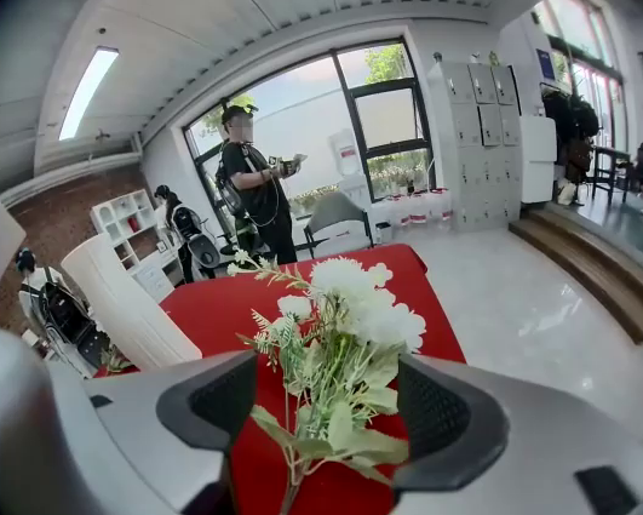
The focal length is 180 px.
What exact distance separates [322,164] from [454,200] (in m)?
1.813

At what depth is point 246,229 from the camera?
1.478 meters

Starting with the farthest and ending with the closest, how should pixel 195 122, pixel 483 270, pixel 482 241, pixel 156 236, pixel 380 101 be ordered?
pixel 156 236
pixel 195 122
pixel 380 101
pixel 482 241
pixel 483 270

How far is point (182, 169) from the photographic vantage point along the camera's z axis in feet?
8.223

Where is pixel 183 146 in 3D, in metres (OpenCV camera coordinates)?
(-2.330, -1.908, 2.431)

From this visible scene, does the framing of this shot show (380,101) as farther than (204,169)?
No

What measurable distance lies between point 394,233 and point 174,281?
12.994 feet

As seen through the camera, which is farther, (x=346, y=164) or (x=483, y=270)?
(x=346, y=164)

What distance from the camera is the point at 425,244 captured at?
1891 millimetres

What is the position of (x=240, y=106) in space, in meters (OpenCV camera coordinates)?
(-0.593, -1.110, 1.070)

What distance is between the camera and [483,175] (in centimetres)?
148.1

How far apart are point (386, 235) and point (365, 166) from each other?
1.044m

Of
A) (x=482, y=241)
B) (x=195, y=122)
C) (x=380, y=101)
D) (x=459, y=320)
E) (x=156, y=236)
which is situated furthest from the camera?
(x=156, y=236)

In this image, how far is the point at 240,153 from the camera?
1.092 metres

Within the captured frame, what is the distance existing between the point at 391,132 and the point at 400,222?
1.264 meters

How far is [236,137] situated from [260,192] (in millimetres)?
452

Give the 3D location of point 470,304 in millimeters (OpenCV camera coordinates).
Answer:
(1059, 326, 1056)

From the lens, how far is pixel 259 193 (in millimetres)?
1230

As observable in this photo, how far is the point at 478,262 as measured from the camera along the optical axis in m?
1.365

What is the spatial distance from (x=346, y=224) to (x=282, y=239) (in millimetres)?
1051

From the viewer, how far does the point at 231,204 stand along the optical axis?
1299mm

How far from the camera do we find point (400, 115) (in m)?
2.006

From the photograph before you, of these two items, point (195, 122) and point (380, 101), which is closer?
point (380, 101)
